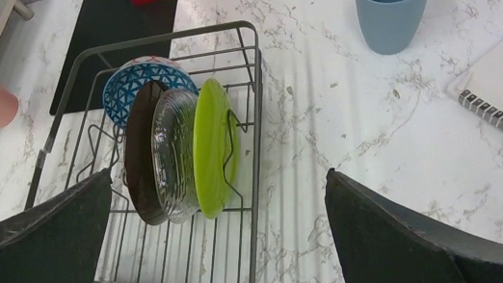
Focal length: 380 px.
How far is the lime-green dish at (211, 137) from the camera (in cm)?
38.8
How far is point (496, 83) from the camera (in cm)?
40.3
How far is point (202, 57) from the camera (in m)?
0.574
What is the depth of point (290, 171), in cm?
44.7
